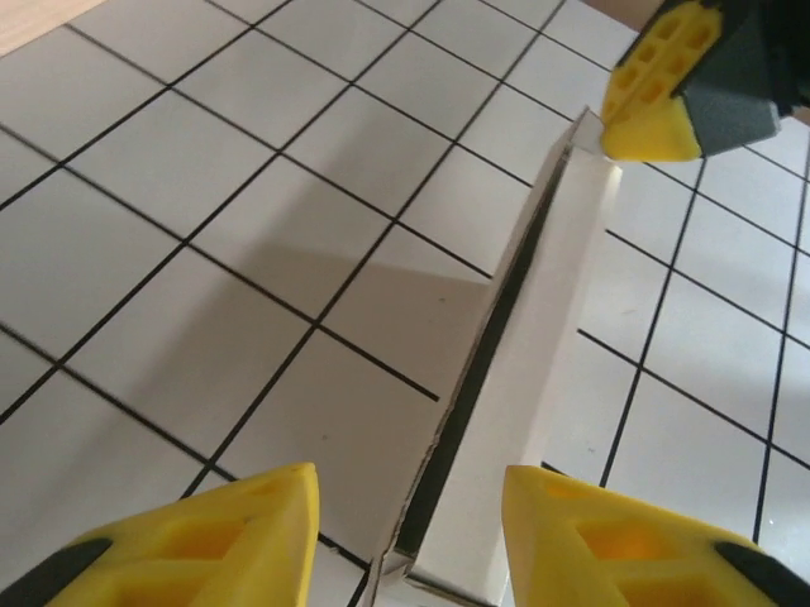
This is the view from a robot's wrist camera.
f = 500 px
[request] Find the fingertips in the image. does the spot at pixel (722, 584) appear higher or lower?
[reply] lower
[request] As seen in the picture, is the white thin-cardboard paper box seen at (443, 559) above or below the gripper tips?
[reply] below
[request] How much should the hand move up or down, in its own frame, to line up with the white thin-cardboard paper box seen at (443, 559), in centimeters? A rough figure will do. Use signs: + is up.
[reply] -6
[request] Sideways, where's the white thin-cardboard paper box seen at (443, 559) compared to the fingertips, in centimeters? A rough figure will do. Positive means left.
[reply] -1
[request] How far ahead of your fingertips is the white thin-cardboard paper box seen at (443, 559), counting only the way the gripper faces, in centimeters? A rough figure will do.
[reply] 3
